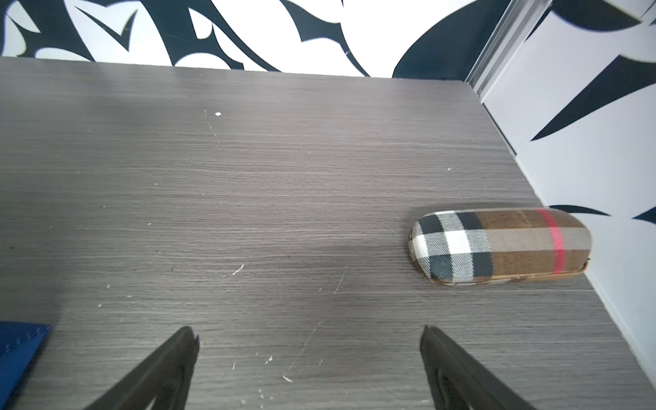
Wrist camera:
the surface at (123,288) ↔ the surface at (318,328) distance: 16.4cm.
the surface at (326,80) depth: 37.7cm.
estimated 3D distance, the surface at (223,90) to the surface at (230,114): 6.2cm.
direct distance the surface at (326,80)–the surface at (145,87): 28.0cm.
